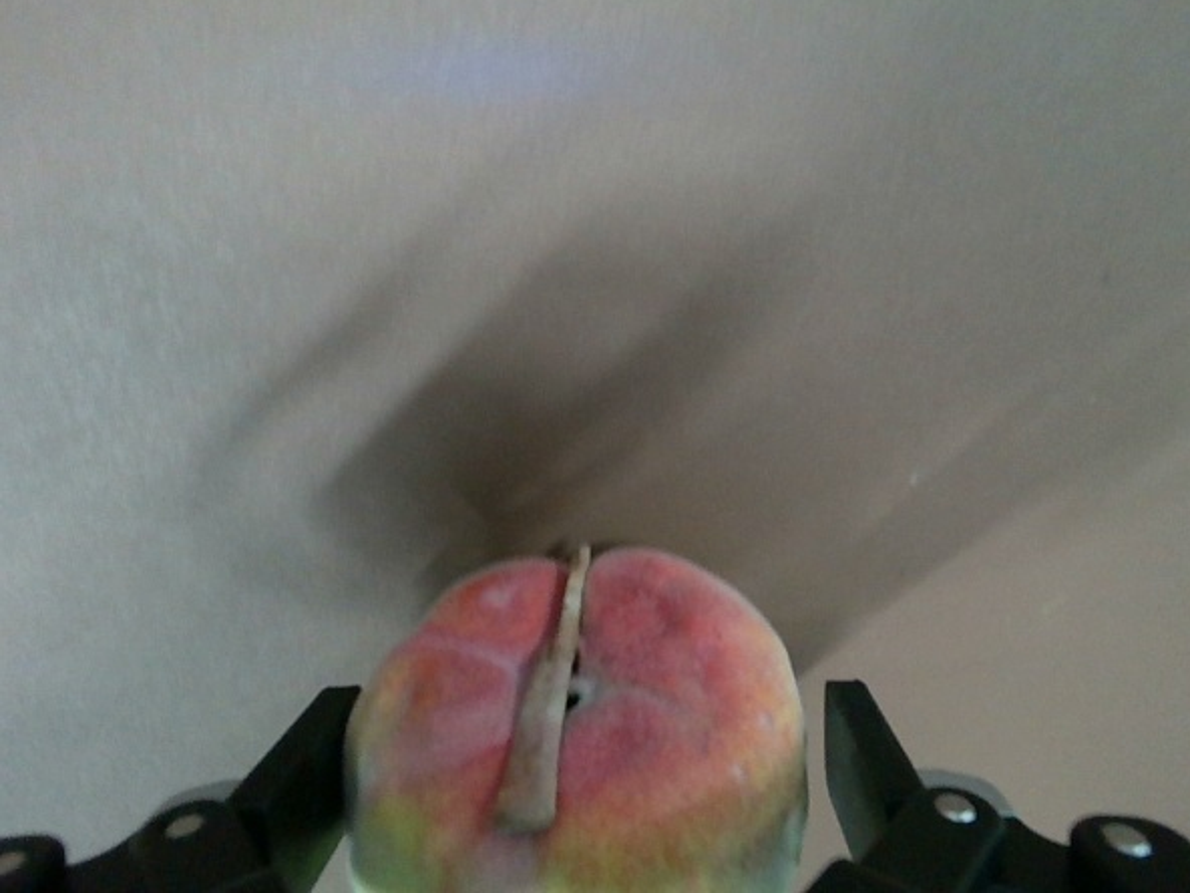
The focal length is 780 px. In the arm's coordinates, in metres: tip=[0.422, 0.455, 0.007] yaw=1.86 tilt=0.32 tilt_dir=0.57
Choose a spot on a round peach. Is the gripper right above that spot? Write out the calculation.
Round peach: at (577, 733)
Going straight down, the gripper lands at: (594, 653)
Gap right in the image ≈ -0.004 m
Gap up in the image ≈ 0.028 m, ignoring height (the point only appears below the landing spot because of the viewpoint)
Image right, in the arm's axes = (cos(yaw), sin(yaw)) = (cos(1.86), sin(1.86)) = (-0.285, 0.958)
Image up, in the arm's axes = (-sin(yaw), cos(yaw)) = (-0.958, -0.285)
Move = gap right * image right + gap up * image up = -0.004 * (-0.285, 0.958) + 0.028 * (-0.958, -0.285) = (-0.026, -0.012) m
New position = tip + move = (0.422, 0.455) + (-0.026, -0.012) = (0.396, 0.443) m
Length of the move = sqrt((-0.026)^2 + (-0.012)^2) = 0.029 m
Lined up (within 0.02 m)? 0.029 >= 0.02, so no
